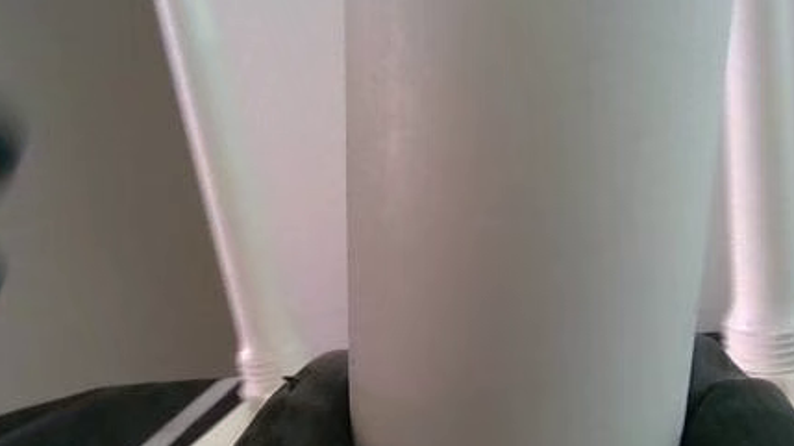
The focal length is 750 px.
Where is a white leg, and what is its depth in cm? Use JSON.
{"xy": [539, 21], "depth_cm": 5.8}
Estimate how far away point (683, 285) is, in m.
0.07
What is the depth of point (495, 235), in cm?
6.2
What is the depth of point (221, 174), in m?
0.52
